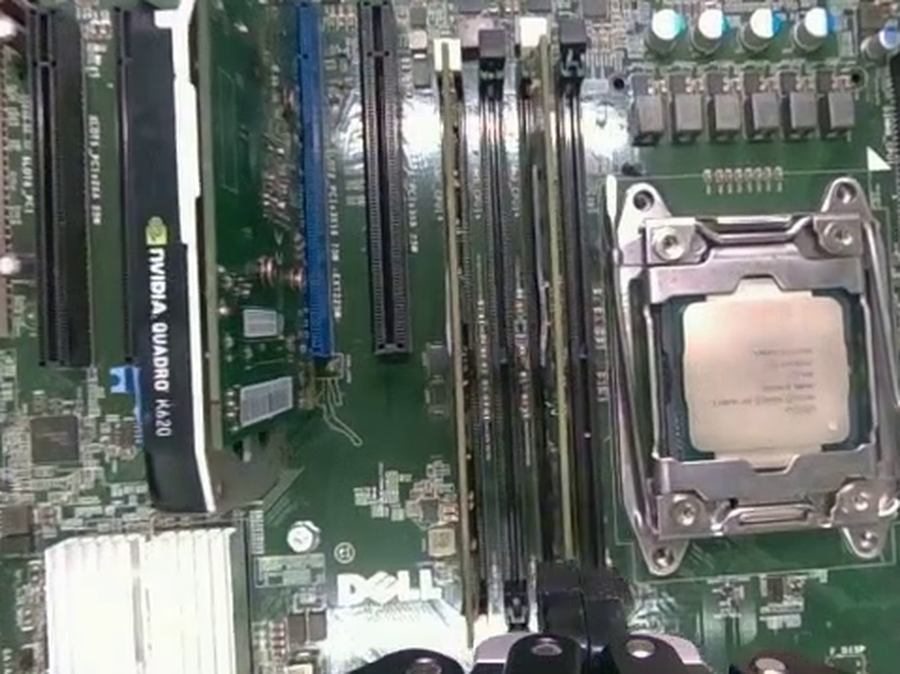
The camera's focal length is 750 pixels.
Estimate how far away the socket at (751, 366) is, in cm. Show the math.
Actual size ≈ 7.5 cm
Endpoints: (620, 377), (899, 355)
Apparent size = sqrt((899 - 620)^2 + (377 - 355)^2) = 280 px
Distance from the camera = focal length * actual size / apparent size = 750 * 7.5 / 280 = 20.1 cm
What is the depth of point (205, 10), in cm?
12.4
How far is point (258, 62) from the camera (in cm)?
15.0
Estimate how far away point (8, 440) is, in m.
0.188
